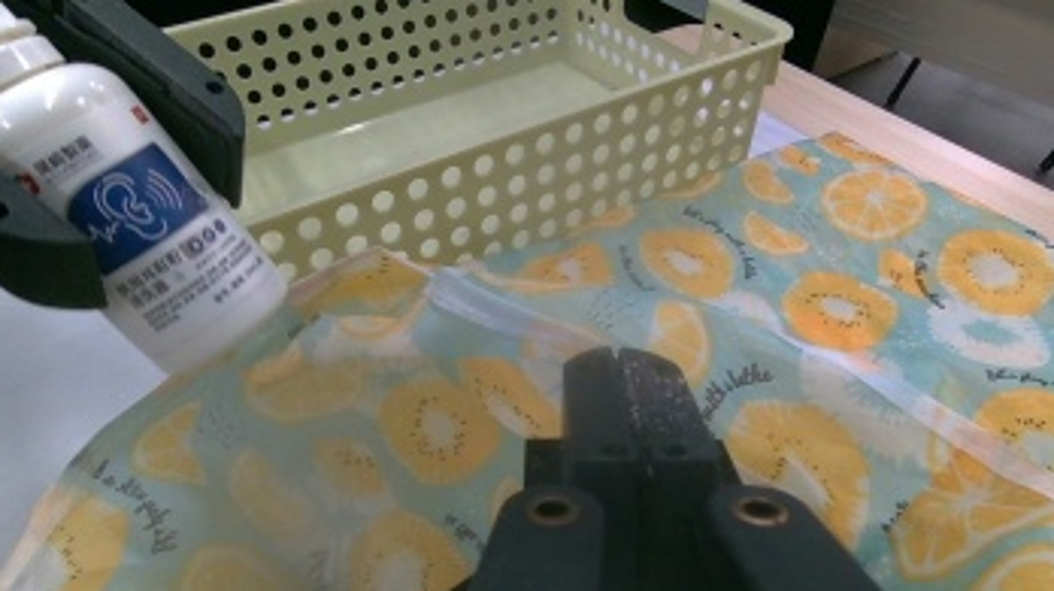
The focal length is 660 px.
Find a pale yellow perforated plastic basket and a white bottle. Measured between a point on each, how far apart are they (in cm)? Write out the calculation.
Pale yellow perforated plastic basket: at (464, 122), depth ≈ 43.4 cm
White bottle: at (56, 122), depth ≈ 10.7 cm
Difference in the image plane ≈ 12.1 cm
Depth difference = 43.4 - 10.7 = 32.7 cm
Total distance = √(difference in the image plane² + depth difference²) = √(12.1² + 32.7²) = 34.9 cm
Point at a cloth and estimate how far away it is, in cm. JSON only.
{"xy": [943, 377], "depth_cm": 26.2}
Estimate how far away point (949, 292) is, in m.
0.295
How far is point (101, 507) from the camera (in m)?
0.177
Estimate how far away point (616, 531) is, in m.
0.079
